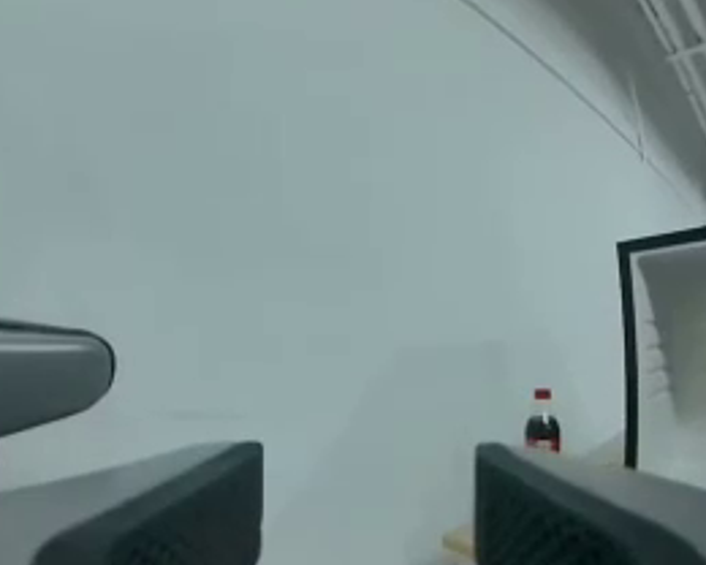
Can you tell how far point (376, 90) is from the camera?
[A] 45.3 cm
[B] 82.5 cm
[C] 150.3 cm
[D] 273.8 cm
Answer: B
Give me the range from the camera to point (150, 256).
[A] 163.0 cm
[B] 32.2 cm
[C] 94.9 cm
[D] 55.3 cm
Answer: D
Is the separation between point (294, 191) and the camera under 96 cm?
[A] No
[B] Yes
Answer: B
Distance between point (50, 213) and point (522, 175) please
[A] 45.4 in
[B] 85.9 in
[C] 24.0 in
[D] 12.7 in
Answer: A
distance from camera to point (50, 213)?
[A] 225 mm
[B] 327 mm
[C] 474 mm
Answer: C
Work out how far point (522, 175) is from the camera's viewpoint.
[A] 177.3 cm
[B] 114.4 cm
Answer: B
